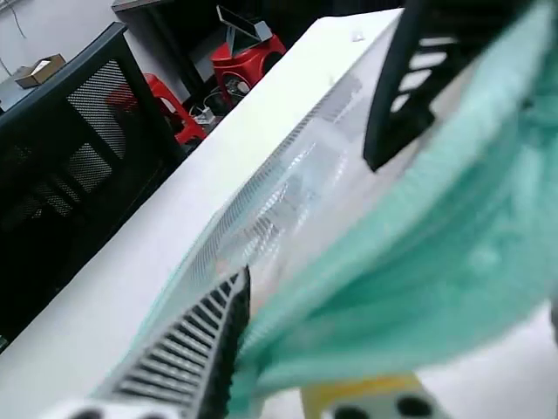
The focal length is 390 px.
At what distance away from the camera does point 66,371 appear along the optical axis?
456 millimetres

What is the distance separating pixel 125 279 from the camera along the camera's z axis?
1.727ft

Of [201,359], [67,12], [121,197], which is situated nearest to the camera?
[201,359]

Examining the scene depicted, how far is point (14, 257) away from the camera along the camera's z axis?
61.8 centimetres

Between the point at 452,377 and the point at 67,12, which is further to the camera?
the point at 67,12

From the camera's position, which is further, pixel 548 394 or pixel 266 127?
pixel 266 127

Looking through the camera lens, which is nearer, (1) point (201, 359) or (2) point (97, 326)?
(1) point (201, 359)

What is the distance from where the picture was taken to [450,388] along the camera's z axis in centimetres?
25.7

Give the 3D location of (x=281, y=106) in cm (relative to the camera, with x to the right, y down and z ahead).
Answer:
(0.2, -17.6, 65.8)

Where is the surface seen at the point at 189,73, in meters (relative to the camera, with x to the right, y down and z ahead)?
(-0.469, -0.721, 2.053)

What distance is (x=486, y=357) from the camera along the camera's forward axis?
0.849ft

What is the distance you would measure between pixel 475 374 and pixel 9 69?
77.40 inches

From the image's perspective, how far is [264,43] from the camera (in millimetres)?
1751

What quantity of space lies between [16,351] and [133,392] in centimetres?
56.5

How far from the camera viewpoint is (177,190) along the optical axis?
62.0 centimetres

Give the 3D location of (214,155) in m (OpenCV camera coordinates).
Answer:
(-0.108, -0.093, 0.647)

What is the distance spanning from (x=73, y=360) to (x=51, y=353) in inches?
2.03

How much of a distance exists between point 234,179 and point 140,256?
16.9cm

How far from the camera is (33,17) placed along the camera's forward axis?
1.633 m

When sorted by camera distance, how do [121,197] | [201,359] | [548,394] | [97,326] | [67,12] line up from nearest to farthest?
[201,359]
[548,394]
[97,326]
[121,197]
[67,12]

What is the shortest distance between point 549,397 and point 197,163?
54.9 cm

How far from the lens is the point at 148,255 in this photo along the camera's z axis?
1.776 ft

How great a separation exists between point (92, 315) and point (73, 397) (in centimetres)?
10.9
